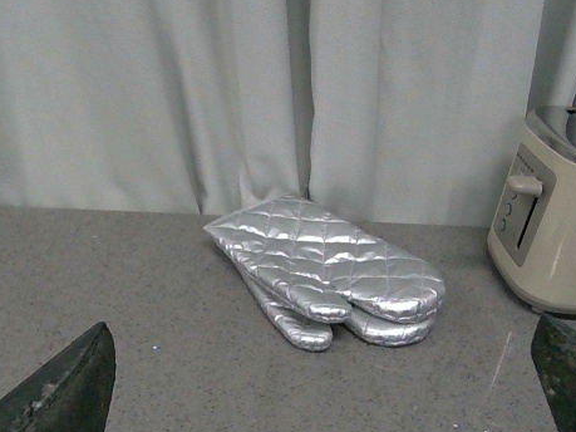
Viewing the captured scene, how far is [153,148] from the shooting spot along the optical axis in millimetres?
660

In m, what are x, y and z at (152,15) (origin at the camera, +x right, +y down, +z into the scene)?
(-0.156, -0.229, 0.579)

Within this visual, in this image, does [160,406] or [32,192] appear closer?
[160,406]

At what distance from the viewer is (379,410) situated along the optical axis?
42.3cm

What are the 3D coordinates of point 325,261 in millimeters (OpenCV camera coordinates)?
(42, 52, 566)

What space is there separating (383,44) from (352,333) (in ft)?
1.084

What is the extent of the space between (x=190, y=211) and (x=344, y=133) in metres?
0.242

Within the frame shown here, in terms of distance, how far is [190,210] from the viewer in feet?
2.321

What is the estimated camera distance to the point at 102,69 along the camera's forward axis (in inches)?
23.91

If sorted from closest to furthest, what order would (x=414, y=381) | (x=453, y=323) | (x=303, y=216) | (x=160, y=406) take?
(x=160, y=406), (x=414, y=381), (x=453, y=323), (x=303, y=216)

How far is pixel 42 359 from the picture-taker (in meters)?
0.452

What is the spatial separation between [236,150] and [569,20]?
414 mm

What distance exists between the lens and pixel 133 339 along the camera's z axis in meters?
0.483

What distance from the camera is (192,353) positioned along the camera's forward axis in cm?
47.2

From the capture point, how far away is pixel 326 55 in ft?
1.899

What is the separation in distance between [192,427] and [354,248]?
0.277m

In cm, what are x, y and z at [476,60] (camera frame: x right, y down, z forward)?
(21.5, -17.6, 58.7)

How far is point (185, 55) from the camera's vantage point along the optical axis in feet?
1.984

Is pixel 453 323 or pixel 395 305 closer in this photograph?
pixel 395 305

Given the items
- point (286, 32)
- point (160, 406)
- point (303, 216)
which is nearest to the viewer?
point (160, 406)

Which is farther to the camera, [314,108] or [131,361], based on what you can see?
[314,108]

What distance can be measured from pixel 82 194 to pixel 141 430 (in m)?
0.405

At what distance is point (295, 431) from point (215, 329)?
0.471ft
